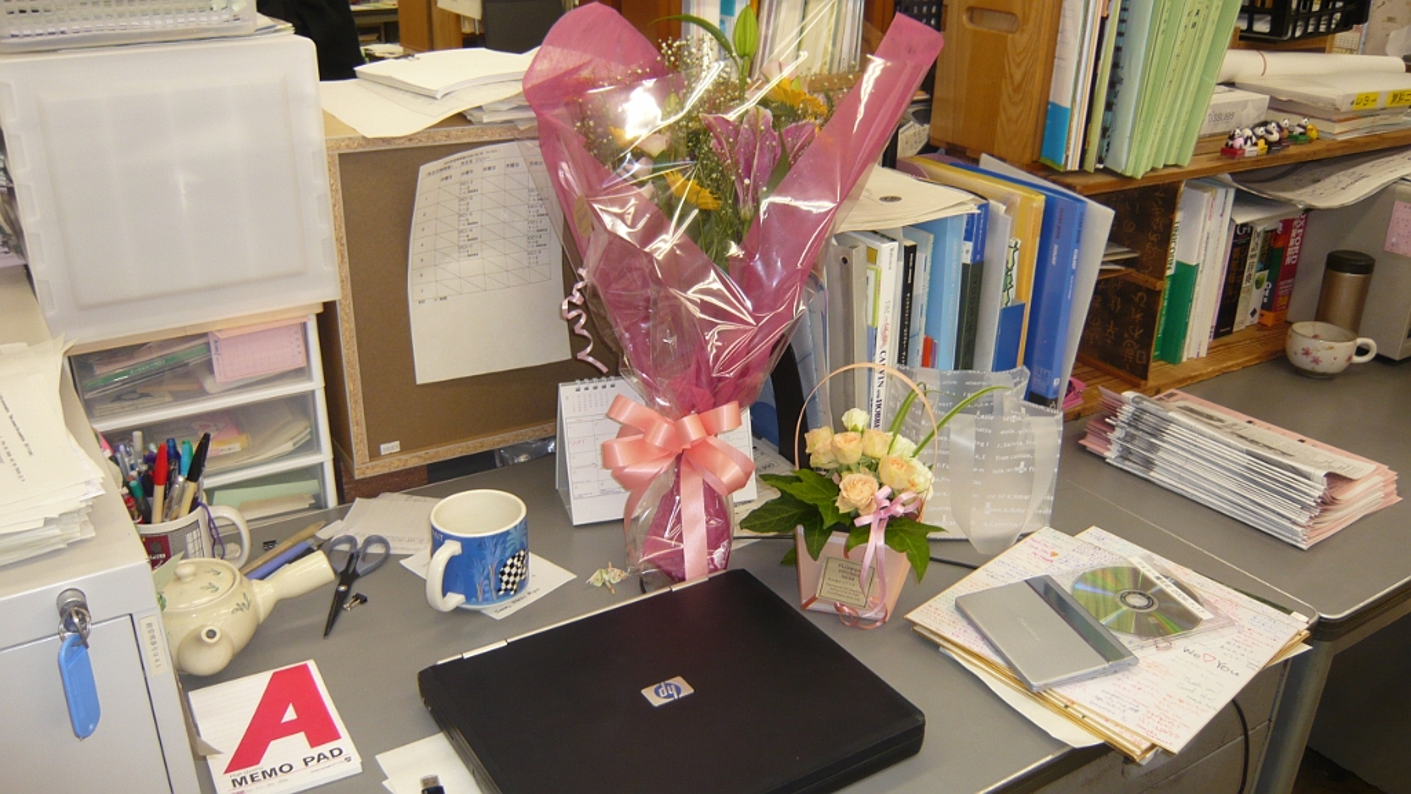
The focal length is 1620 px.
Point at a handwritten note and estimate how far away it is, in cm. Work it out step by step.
Position in the image: (1162, 669)
Edges: (939, 596), (1251, 677)
Size in pixels = sqrt((1251 - 939)^2 + (677 - 596)^2) = 322 px
Physical size ≈ 24.1 cm
Depth = focal length * physical size / size in pixels = 1620 * 24.1 / 322 = 121.2 cm
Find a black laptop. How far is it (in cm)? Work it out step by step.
Position in the image: (671, 702)
Edges: (426, 702), (908, 702)
Size in pixels = 908 - 426 = 482 px
Physical size ≈ 33.6 cm
Depth = focal length * physical size / size in pixels = 1620 * 33.6 / 482 = 112.9 cm
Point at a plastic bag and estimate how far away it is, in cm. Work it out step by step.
Position in the image: (987, 456)
Edges: (959, 372), (1012, 545)
Size in pixels = sqrt((1012 - 959)^2 + (545 - 372)^2) = 181 px
Physical size ≈ 15.5 cm
Depth = focal length * physical size / size in pixels = 1620 * 15.5 / 181 = 138.7 cm
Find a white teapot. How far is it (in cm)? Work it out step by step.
Position in the image: (228, 607)
Edges: (167, 636), (328, 558)
Size in pixels = sqrt((328 - 167)^2 + (636 - 558)^2) = 179 px
Physical size ≈ 12.9 cm
Depth = focal length * physical size / size in pixels = 1620 * 12.9 / 179 = 116.7 cm
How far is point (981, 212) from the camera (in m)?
1.439
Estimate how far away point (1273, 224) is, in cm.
180.2
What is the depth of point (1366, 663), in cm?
184.1
